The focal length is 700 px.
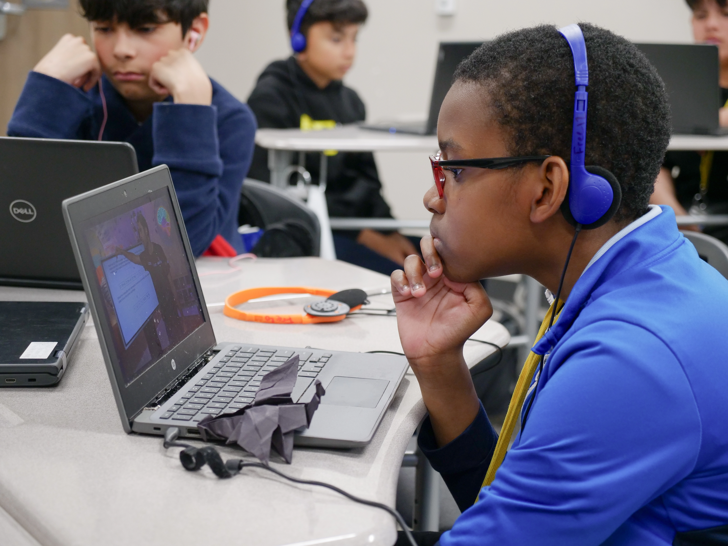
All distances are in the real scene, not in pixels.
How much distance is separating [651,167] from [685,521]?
35 cm

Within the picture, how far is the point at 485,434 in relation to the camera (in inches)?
35.9

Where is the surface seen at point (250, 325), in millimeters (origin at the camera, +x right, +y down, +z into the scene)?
(-178, 83, 1105)

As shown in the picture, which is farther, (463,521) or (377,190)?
(377,190)

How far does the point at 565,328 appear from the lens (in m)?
0.73

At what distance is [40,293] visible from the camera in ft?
3.92

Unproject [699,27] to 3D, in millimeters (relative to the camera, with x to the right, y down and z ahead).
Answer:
(1318, -964, 2754)

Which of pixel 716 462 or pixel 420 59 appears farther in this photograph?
pixel 420 59

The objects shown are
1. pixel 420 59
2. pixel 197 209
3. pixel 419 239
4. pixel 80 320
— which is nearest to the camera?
pixel 80 320

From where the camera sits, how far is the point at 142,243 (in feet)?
2.70

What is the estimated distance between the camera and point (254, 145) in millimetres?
2031

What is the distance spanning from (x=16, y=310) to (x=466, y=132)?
27.6 inches

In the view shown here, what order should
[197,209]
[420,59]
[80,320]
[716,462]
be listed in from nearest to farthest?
1. [716,462]
2. [80,320]
3. [197,209]
4. [420,59]

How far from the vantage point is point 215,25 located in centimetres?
383

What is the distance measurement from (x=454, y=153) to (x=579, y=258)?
174 millimetres

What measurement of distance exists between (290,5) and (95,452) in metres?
2.67

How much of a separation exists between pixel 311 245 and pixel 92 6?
70 cm

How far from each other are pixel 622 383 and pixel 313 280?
0.84 meters

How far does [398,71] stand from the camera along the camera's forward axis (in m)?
3.92

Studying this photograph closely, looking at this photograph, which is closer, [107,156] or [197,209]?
[107,156]

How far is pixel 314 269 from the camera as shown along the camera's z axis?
1.45m

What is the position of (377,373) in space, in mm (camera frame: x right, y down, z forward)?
(18, 127, 885)

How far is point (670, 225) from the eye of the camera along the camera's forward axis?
0.73 meters
